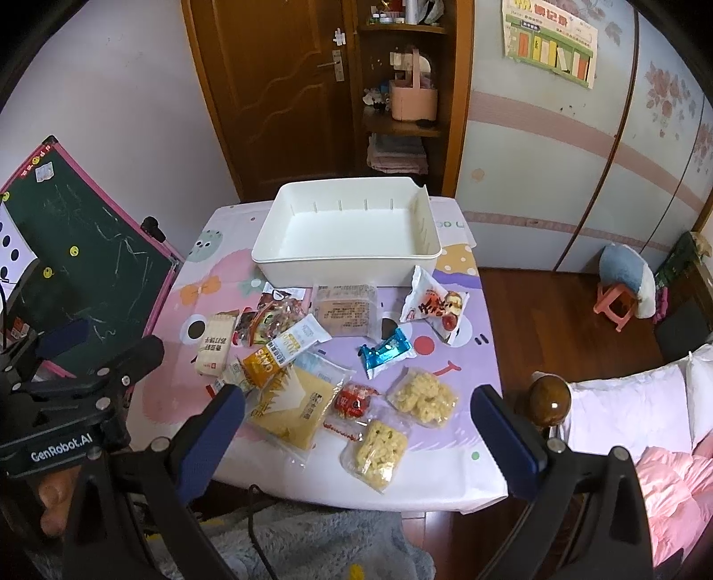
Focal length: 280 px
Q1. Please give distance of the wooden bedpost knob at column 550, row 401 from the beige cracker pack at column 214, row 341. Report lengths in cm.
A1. Measured in 3D, the distance from the wooden bedpost knob at column 550, row 401 to the beige cracker pack at column 214, row 341 is 65.1 cm.

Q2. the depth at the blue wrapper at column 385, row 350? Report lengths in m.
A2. Relative to the camera, the blue wrapper at column 385, row 350 sits at a depth of 0.388 m.

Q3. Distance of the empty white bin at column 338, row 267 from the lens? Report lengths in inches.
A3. Measured from the camera, the empty white bin at column 338, row 267 is 17.1 in away.

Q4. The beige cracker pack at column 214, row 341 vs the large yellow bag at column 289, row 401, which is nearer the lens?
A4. Of the beige cracker pack at column 214, row 341 and the large yellow bag at column 289, row 401, nearest the camera position is the large yellow bag.

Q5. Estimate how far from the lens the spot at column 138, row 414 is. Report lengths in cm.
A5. The range from the camera to the spot at column 138, row 414 is 36.4 cm.

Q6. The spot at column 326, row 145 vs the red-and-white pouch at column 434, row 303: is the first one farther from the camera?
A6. yep

